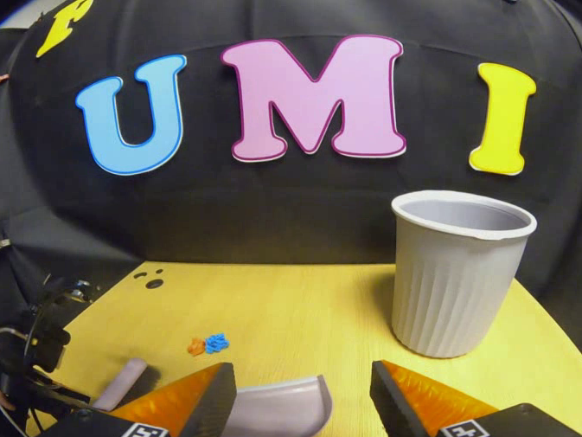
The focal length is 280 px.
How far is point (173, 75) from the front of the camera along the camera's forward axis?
1.604 ft

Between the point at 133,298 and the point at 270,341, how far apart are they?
0.39 meters

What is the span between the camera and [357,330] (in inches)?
17.80

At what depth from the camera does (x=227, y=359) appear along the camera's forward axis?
1.317 ft

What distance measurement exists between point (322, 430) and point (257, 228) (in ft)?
1.63

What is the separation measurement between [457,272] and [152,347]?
1.740 ft

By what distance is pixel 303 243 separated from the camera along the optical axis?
659mm

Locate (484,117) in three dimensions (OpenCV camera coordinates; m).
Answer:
(0.416, -0.268, 0.461)

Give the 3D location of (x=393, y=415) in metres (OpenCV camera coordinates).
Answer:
(0.044, 0.096, 0.085)

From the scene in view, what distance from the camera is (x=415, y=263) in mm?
338

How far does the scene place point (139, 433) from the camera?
5.3 cm

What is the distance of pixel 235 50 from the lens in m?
0.47

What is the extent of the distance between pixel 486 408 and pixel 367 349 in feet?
1.23

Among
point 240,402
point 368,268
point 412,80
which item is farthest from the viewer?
point 368,268

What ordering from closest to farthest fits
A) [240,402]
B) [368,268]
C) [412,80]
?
[240,402]
[412,80]
[368,268]

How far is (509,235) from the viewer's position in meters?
0.25

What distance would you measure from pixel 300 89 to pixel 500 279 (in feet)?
1.64

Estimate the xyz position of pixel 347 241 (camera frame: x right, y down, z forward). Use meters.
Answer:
(0.133, 0.062, 0.645)

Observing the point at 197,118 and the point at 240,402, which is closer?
the point at 240,402

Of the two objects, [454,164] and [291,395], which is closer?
[291,395]

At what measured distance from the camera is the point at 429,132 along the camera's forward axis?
0.50 meters

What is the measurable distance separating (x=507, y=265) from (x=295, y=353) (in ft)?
1.18

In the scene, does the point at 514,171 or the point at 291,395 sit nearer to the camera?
the point at 291,395
